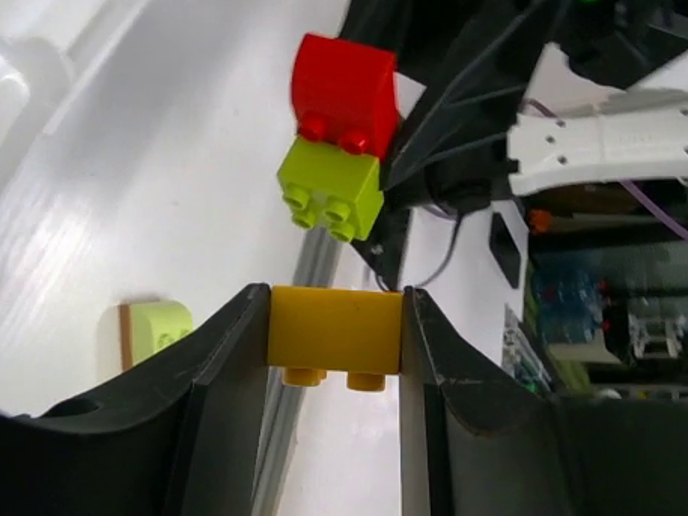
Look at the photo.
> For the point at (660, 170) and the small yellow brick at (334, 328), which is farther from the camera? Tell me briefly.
Probably the point at (660, 170).
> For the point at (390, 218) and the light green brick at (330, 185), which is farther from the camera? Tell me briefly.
Probably the point at (390, 218).
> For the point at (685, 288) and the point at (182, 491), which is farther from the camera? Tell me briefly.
Probably the point at (685, 288).
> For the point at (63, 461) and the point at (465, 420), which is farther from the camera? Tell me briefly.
Probably the point at (465, 420).
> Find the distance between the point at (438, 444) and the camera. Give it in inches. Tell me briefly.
That's 3 in.
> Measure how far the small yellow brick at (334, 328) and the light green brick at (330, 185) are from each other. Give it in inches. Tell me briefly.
Approximately 3 in.
